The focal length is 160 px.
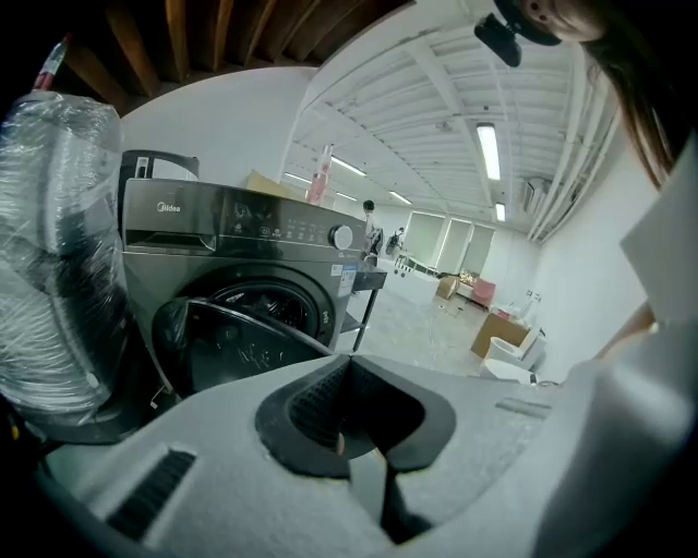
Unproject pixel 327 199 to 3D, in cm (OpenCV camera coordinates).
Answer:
(-71.5, -246.5, 515.6)

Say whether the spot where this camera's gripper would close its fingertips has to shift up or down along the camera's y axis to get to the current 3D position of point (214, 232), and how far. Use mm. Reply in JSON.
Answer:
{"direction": "up", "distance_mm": 131}

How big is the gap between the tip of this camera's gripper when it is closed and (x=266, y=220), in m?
0.308

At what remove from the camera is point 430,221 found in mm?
5244

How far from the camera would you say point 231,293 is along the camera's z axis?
12.41 inches

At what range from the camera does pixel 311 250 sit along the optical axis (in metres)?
0.393

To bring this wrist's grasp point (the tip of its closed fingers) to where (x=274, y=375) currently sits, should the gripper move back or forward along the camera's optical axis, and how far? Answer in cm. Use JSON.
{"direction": "back", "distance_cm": 2.9}

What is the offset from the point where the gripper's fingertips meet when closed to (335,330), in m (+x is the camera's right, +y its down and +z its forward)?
(-0.058, 0.149, 0.460)

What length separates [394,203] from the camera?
5.437 metres

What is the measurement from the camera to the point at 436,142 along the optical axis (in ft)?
6.662

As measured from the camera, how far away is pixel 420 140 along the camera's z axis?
7.051 ft

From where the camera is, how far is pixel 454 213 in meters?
4.820

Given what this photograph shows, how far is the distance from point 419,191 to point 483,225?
2379 mm

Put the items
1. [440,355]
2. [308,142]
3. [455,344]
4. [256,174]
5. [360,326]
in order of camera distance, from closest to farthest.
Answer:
[256,174]
[360,326]
[440,355]
[455,344]
[308,142]

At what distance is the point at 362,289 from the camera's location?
3.884ft

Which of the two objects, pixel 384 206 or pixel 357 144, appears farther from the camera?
pixel 384 206

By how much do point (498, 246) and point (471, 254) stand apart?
89.4cm

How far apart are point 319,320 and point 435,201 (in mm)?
5574

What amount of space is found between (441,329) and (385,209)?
182.15 inches

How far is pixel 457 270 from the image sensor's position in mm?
4885

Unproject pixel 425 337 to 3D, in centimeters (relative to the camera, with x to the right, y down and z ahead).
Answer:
(108.8, 89.9, 213.9)

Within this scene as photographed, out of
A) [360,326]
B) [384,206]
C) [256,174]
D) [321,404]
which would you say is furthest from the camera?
[384,206]

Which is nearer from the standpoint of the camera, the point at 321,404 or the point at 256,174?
the point at 321,404

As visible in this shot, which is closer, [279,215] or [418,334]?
[279,215]

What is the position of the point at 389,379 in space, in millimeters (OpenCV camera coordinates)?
(21, 55, 76)

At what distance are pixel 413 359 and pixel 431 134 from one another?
3.126 meters

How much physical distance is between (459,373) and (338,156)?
4870mm
